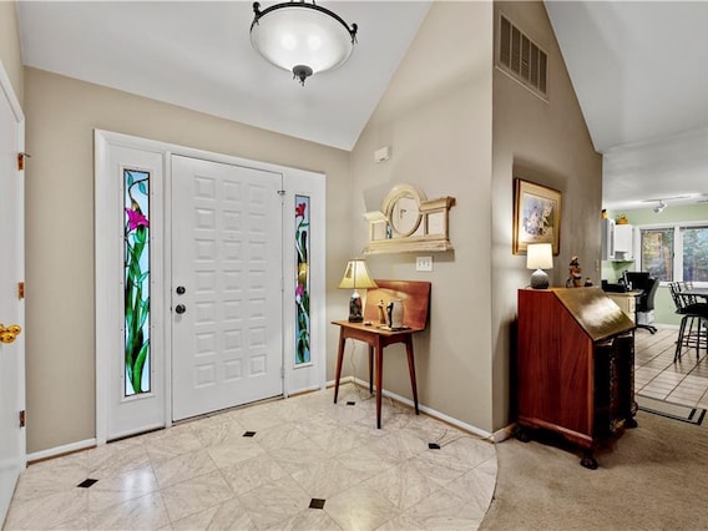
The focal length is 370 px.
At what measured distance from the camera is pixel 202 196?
9.98 ft

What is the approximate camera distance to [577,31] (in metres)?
3.23

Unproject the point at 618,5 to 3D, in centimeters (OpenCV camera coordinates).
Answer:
(205, -201, 289)

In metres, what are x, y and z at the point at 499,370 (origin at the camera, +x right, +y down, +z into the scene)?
(1.06, 0.77, 2.72)

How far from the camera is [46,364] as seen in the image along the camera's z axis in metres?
2.39

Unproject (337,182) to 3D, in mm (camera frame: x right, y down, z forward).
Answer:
(-182, -878, 3906)

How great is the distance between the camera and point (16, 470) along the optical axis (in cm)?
209

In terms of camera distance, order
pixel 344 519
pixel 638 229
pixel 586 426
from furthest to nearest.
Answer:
pixel 638 229 → pixel 586 426 → pixel 344 519

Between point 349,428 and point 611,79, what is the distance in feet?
12.7

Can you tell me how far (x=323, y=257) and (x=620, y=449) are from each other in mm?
2797

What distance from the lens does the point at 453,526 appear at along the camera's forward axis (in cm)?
180

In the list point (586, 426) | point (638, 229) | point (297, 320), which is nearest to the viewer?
point (586, 426)

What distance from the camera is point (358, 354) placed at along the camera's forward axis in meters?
3.95

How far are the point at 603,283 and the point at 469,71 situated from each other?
5795 mm

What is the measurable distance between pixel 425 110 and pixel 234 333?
254 centimetres

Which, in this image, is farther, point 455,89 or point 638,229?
point 638,229

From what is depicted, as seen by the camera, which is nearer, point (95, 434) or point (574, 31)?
point (95, 434)

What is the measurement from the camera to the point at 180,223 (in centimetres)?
292

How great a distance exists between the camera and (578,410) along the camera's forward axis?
2.44 metres

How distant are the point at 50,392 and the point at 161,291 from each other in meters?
0.92

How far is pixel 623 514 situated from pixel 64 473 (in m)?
3.15

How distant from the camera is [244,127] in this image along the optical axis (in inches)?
130

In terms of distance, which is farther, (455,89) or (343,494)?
(455,89)
